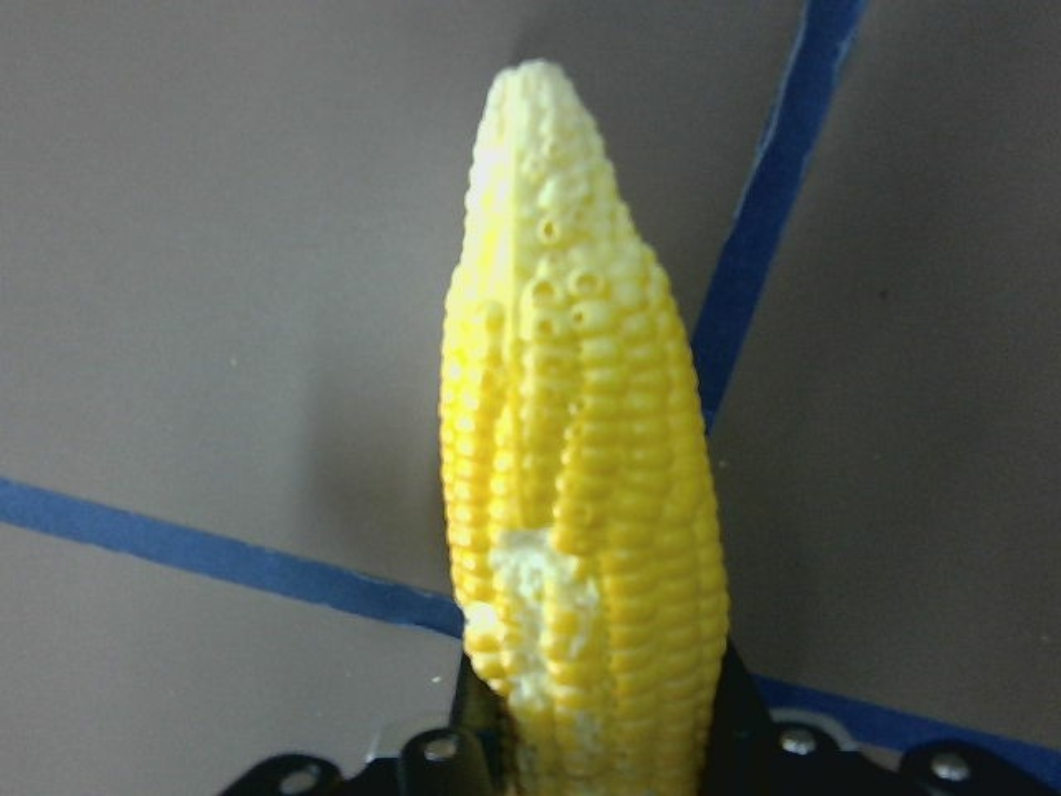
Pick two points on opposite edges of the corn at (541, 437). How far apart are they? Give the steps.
Real size ≈ 4.1 cm
Edge pixels: (441, 451), (699, 416)
Apparent size = √((699 - 441)² + (451 - 416)²) = 260 px
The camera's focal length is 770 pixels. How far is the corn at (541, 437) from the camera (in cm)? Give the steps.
Distance from the camera = focal length · real size / apparent size = 770 · 4.1 / 260 = 12.1 cm
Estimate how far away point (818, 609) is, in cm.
17.1
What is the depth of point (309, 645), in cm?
17.3
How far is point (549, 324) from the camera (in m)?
0.11
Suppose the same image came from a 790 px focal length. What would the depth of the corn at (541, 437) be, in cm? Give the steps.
Distance from the camera = focal length · real size / apparent size = 790 · 4.1 / 260 = 12.5 cm
